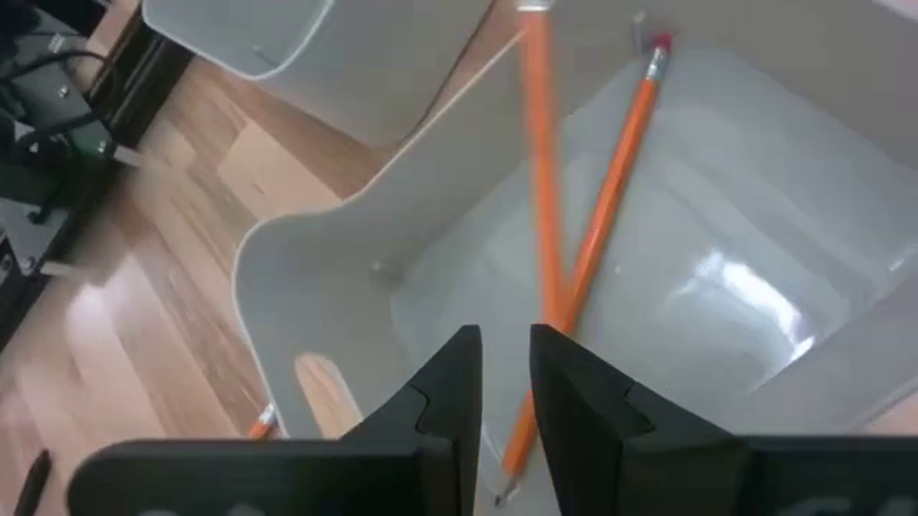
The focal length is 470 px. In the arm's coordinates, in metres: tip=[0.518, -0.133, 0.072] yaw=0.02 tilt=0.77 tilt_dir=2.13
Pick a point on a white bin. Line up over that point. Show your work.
White bin: at (352, 58)
Going straight down, the gripper lands at: (582, 362)
Error right in the picture ≈ -0.069 m
Error up in the picture ≈ 0.116 m
Picture right, in the arm's axes = (cos(yaw), sin(yaw)) = (cos(0.02), sin(0.02)) = (1.000, 0.020)
Picture up, in the arm's axes = (-sin(yaw), cos(yaw)) = (-0.020, 1.000)
Move = error right * picture right + error up * picture up = -0.069 * (1.000, 0.020) + 0.116 * (-0.020, 1.000) = (-0.071, 0.115) m
Goal = tip + move = (0.518, -0.133) + (-0.071, 0.115) = (0.447, -0.018) m
Distance to move = sqrt((-0.071)^2 + 0.115^2) = 0.135 m
Lined up already (within 0.02 m)? 0.135 >= 0.02, so no
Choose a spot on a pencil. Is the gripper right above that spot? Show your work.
Pencil: at (641, 106)
Going straight down, the gripper lands at: (582, 362)
Error right in the picture ≈ 0.032 m
Error up in the picture ≈ 0.097 m
Picture right, in the arm's axes = (cos(yaw), sin(yaw)) = (cos(0.02), sin(0.02)) = (1.000, 0.020)
Picture up, in the arm's axes = (-sin(yaw), cos(yaw)) = (-0.020, 1.000)
Move = error right * picture right + error up * picture up = 0.032 * (1.000, 0.020) + 0.097 * (-0.020, 1.000) = (0.030, 0.098) m
Goal = tip + move = (0.518, -0.133) + (0.030, 0.098) = (0.548, -0.035) m
Distance to move = sqrt(0.030^2 + 0.098^2) = 0.102 m
Lined up (within 0.02 m)? 0.102 >= 0.02, so no
